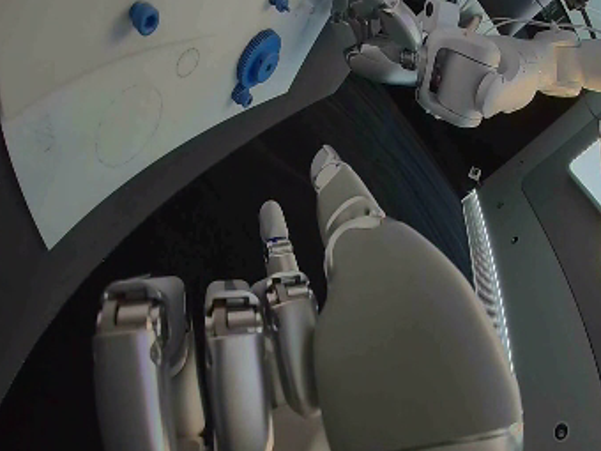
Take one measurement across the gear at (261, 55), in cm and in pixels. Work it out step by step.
Actual size: about 5.5 cm
Opposite edges: (242, 82), (276, 36)
Size in pixels = sqrt((276 - 242)^2 + (82 - 36)^2) = 57 px
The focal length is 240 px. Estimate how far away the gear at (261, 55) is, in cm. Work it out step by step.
Depth = focal length * actual size / size in pixels = 240 * 5.5 / 57 = 23.2 cm
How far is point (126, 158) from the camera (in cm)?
15.1
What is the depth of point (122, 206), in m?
0.20
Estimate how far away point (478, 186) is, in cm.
275.9
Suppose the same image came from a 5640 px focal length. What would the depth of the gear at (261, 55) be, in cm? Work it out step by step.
Depth = focal length * actual size / size in pixels = 5640 * 5.5 / 57 = 544.2 cm
